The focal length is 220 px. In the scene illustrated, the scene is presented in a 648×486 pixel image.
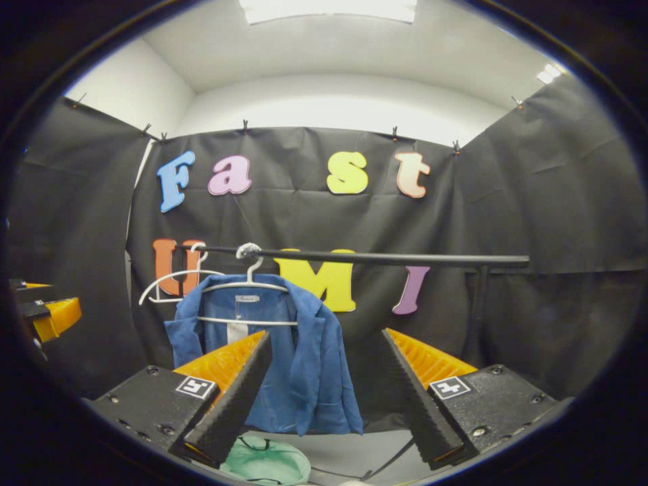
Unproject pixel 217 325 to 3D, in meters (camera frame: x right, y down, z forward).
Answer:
(-0.244, 0.210, 0.415)

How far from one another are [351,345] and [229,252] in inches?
27.88

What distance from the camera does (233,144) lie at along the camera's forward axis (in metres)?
0.944

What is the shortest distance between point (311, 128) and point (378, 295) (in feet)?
3.226

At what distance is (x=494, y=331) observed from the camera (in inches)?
25.27

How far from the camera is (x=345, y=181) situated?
3.102 feet

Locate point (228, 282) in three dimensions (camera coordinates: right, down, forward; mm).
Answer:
(-206, 95, 424)

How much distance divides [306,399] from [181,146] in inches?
54.29

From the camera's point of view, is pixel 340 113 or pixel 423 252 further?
pixel 340 113

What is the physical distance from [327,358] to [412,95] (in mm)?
2266

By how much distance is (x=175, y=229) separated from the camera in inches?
33.65

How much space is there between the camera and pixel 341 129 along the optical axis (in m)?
0.995

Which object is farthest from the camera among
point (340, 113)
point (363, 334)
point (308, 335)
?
point (340, 113)

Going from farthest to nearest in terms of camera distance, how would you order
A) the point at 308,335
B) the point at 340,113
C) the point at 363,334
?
the point at 340,113, the point at 363,334, the point at 308,335

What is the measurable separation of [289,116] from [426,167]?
3.113ft

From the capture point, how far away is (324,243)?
897 mm

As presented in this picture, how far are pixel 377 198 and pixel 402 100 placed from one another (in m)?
1.343

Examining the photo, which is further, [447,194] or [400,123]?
[400,123]

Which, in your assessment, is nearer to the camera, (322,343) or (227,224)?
(322,343)

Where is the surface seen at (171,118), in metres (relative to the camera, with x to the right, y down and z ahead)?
(-1.348, -1.264, 1.217)

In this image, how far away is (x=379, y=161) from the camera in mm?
975

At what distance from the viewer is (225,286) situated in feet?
1.381

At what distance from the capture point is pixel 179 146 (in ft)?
2.922
